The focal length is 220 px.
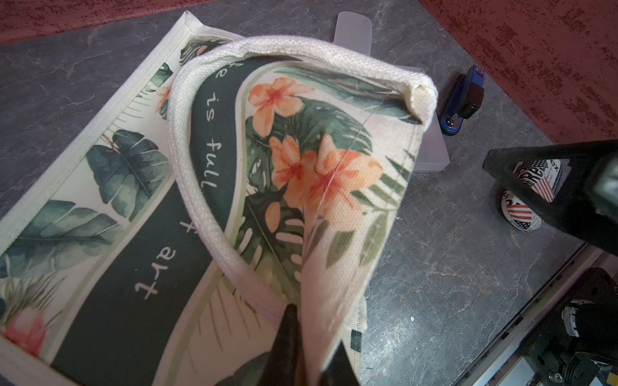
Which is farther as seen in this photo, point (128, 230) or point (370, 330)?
point (370, 330)

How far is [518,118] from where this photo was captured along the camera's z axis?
1.443 ft

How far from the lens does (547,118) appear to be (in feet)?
1.578

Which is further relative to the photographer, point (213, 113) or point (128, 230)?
point (128, 230)

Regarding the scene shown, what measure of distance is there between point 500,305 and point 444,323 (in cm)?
9.4

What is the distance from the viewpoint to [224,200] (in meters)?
0.139

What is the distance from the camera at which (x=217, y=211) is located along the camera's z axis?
13.7 centimetres

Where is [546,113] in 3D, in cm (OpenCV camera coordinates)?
(53.1, -16.1, 47.8)

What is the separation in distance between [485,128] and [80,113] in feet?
2.260

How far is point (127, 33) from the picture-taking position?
381 millimetres

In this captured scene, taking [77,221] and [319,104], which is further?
[77,221]

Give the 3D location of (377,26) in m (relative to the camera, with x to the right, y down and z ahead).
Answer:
(0.158, -0.345, 0.484)

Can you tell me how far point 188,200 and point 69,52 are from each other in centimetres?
43.9

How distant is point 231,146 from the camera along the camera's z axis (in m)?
0.144

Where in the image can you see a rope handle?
[200, 207]

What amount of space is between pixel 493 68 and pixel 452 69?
0.159 metres

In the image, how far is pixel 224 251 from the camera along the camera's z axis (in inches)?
4.80

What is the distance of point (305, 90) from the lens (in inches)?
4.94
